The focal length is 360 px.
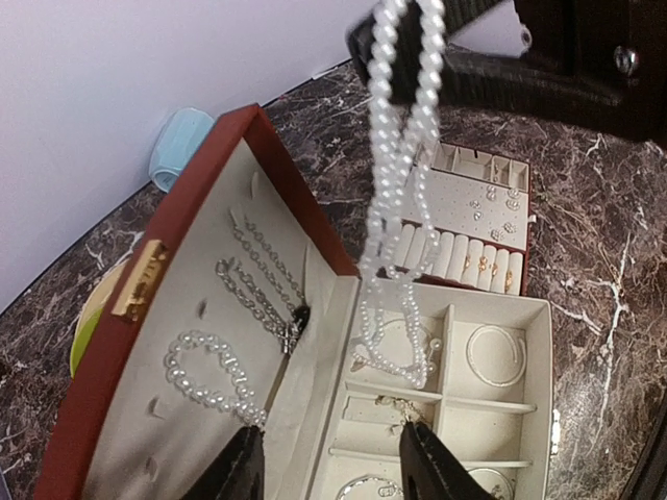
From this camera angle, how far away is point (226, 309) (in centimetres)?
18.1

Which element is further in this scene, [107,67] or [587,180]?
[587,180]

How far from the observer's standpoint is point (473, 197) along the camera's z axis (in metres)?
0.382

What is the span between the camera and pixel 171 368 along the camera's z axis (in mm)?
144

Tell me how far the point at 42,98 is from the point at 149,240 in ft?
1.318

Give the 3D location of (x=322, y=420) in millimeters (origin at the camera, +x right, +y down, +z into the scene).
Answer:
(-2, 120, 235)

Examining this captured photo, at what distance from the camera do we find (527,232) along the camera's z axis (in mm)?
344

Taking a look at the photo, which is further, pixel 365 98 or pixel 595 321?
pixel 365 98

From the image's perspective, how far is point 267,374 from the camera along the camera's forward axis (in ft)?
0.694

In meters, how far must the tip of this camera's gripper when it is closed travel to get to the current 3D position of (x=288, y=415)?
0.136

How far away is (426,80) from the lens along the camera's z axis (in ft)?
0.204

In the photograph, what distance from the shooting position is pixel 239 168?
18.7cm

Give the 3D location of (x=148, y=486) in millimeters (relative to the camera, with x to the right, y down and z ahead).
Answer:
(-76, 102, 119)

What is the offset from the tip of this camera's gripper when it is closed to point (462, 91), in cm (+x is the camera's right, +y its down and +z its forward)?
(2.6, -8.8, -2.6)

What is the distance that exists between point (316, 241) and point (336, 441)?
6.57 inches

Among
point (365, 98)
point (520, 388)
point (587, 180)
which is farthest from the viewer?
point (365, 98)

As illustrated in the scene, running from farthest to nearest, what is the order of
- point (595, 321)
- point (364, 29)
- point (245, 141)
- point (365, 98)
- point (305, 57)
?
1. point (305, 57)
2. point (365, 98)
3. point (595, 321)
4. point (245, 141)
5. point (364, 29)

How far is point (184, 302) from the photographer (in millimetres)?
153

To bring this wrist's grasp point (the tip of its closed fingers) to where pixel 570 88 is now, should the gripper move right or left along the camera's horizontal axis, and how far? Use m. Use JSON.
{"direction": "right", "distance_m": 0.054}

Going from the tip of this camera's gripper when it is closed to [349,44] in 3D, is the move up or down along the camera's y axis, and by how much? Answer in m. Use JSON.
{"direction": "up", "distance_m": 0.099}

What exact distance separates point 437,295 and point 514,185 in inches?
8.11

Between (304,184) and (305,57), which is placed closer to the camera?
(304,184)

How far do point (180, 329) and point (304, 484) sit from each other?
0.479 feet

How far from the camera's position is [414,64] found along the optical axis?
0.062m

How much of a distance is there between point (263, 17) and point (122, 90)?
25.9 centimetres

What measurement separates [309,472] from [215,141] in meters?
0.217

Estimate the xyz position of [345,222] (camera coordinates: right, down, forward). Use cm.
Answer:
(2.4, -3.3, 41.2)
